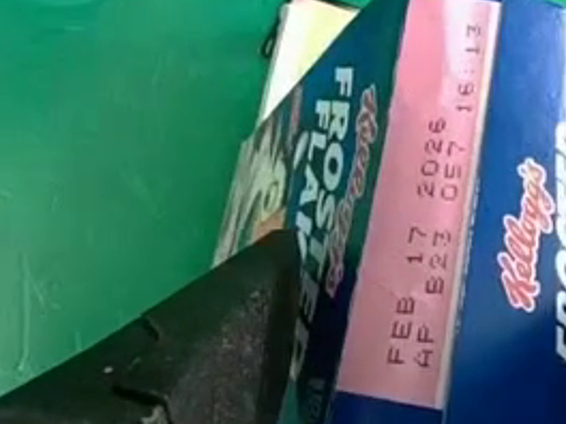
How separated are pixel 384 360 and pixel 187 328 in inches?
1.05

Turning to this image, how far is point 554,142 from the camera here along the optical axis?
92mm

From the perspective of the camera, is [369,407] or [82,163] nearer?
[369,407]

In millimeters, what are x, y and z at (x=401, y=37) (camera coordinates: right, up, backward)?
(17, 25, -95)

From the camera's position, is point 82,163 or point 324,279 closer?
point 324,279

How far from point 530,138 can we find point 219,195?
171 millimetres

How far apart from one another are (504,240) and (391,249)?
0.015 metres

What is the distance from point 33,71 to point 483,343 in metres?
0.205

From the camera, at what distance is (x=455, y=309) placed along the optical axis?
0.087 m

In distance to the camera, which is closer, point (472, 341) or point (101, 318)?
point (472, 341)

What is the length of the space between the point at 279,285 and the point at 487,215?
2.8 cm

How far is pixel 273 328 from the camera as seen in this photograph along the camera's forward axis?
88 mm

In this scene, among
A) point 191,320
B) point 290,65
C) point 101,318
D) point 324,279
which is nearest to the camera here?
point 191,320

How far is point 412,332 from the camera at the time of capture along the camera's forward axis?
8.7cm

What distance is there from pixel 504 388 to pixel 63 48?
8.29 inches

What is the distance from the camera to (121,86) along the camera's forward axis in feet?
0.830

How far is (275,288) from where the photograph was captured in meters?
0.088

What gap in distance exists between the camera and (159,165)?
0.823 feet

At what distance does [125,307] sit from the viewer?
0.789 ft

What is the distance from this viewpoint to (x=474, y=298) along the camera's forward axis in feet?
0.287

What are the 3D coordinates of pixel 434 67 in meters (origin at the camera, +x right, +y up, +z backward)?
(0.021, 0.020, -0.093)

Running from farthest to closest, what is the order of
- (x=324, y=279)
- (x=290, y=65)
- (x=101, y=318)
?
(x=101, y=318), (x=290, y=65), (x=324, y=279)

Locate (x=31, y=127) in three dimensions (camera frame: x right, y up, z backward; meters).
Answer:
(-0.081, 0.029, -0.245)
